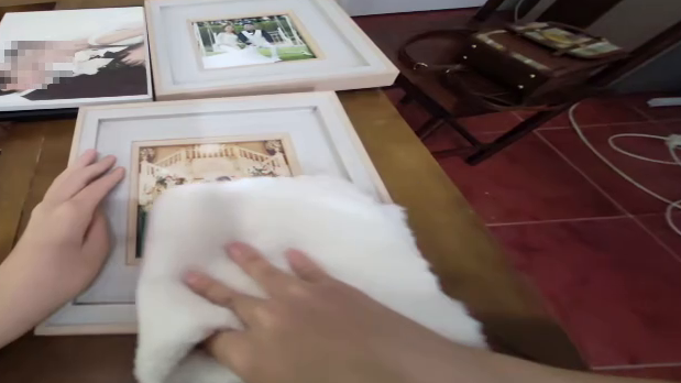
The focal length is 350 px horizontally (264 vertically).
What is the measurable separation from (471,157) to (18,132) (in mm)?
1393

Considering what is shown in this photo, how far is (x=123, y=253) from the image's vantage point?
23.6 centimetres

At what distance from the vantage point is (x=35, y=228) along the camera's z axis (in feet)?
0.594

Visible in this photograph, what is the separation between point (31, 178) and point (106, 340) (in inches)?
7.58

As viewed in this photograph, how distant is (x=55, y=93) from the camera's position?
26.9 centimetres

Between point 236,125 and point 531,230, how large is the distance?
1323 millimetres

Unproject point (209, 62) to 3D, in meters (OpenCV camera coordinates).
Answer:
(-0.137, -0.201, 0.382)

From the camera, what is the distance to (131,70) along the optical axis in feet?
1.051

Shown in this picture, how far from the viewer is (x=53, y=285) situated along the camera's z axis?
17.9cm

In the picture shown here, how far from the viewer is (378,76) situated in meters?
0.418

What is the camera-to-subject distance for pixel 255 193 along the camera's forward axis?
25.5 cm

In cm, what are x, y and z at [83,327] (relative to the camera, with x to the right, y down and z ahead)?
(-15.3, 12.0, 20.0)

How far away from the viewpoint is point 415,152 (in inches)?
15.70

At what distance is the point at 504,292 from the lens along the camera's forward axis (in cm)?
34.2

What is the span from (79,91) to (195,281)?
0.269m

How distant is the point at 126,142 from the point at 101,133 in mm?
29

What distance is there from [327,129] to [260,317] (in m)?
0.232

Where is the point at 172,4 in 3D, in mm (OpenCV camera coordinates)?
(-206, -346, 414)
